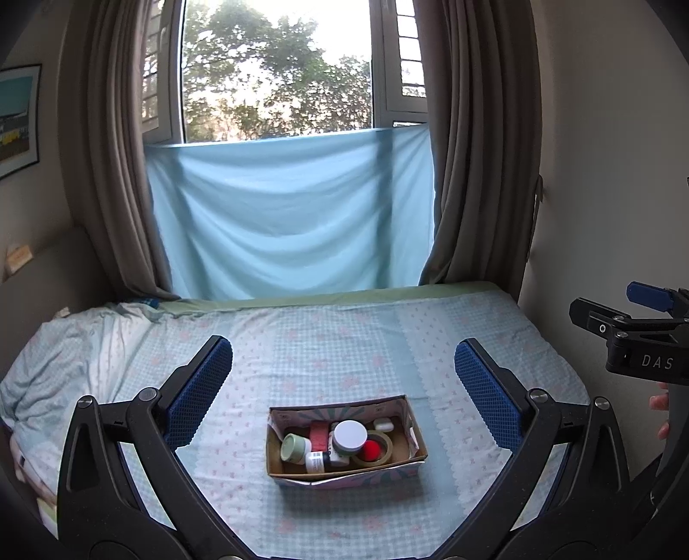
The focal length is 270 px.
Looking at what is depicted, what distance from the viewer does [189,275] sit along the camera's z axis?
1.208 m

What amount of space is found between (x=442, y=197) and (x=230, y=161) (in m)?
0.874

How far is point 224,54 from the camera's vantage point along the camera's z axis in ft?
2.582

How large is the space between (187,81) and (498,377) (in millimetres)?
1353

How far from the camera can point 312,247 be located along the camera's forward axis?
3.905ft

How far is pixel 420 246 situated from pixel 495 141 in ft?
1.990

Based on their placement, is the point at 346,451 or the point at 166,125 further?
the point at 166,125

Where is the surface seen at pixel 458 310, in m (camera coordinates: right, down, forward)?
(0.421, 0.173, 0.916)

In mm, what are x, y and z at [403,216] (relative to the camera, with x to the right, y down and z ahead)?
(263, -215, 1162)

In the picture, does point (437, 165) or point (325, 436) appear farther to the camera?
point (437, 165)

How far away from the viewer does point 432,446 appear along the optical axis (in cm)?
50.2

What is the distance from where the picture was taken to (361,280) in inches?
50.95

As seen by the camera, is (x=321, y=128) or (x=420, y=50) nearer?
(x=420, y=50)

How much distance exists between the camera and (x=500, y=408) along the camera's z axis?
7.2 cm

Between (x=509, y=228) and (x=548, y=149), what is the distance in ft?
1.338

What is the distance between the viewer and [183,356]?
2.449 ft

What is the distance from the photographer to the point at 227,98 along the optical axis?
889 millimetres
